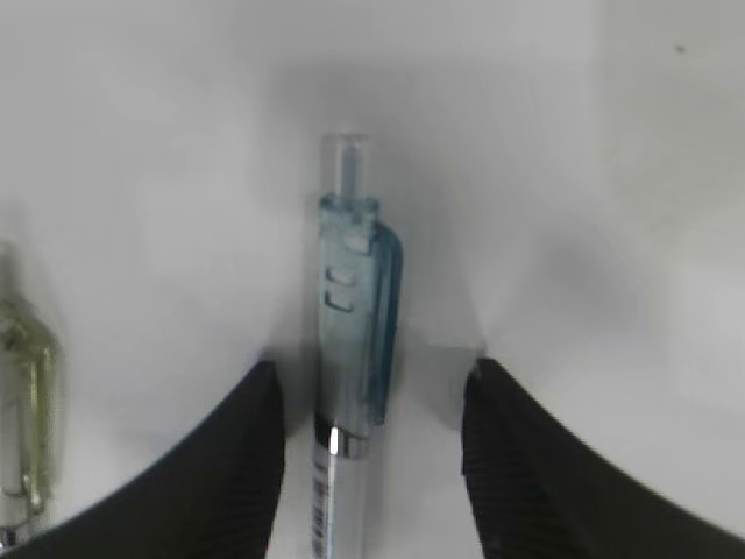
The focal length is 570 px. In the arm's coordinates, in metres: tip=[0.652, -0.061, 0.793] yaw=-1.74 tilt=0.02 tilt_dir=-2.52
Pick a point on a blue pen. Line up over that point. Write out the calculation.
Blue pen: at (347, 386)
Going straight down, the gripper lands at: (369, 377)
Offset right in the picture ≈ -0.004 m
Offset up in the picture ≈ 0.005 m
Picture right, in the arm's axes = (cos(yaw), sin(yaw)) = (cos(-1.74), sin(-1.74)) = (-0.168, -0.986)
Picture up, in the arm's axes = (-sin(yaw), cos(yaw)) = (0.986, -0.168)
Move = offset right * picture right + offset up * picture up = -0.004 * (-0.168, -0.986) + 0.005 * (0.986, -0.168) = (0.006, 0.003) m
Goal = tip + move = (0.652, -0.061) + (0.006, 0.003) = (0.658, -0.058) m
Length of the move = sqrt(0.006^2 + 0.003^2) = 0.007 m
Lined up already (within 0.02 m)? 0.007 < 0.02, so yes
